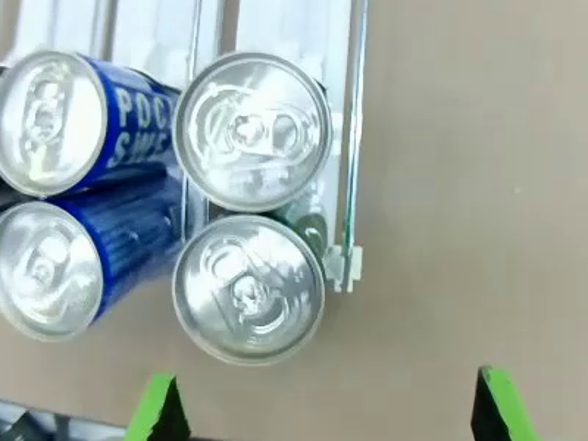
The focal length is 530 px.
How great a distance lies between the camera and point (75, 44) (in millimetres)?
303

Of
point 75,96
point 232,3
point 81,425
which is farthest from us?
point 81,425

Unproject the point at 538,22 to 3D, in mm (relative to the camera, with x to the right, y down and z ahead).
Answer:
(148, -122, 288)

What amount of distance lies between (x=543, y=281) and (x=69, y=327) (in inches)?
10.72

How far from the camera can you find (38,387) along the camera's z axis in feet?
1.145

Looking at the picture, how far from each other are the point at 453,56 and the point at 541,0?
70 millimetres

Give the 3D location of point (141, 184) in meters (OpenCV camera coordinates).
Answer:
(-0.075, -0.018, 0.257)

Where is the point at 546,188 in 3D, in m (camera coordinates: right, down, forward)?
(0.154, -0.019, 0.303)

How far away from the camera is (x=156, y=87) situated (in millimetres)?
236

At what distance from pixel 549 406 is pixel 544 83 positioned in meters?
0.218

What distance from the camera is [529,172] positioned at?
302mm

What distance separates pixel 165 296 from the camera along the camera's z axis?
330 millimetres

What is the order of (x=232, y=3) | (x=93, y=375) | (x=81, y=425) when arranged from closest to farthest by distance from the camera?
(x=232, y=3) → (x=93, y=375) → (x=81, y=425)

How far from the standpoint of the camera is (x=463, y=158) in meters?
0.304

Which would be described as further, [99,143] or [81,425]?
[81,425]

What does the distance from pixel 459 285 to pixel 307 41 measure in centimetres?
17.2

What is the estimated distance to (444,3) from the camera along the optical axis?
29.1 centimetres

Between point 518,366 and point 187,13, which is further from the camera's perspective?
point 518,366

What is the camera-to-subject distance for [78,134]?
174 mm

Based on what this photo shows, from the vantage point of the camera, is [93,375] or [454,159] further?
[93,375]

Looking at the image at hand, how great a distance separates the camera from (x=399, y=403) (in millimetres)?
331

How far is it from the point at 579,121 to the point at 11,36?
14.73 inches

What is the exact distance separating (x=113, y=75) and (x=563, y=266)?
0.920 ft
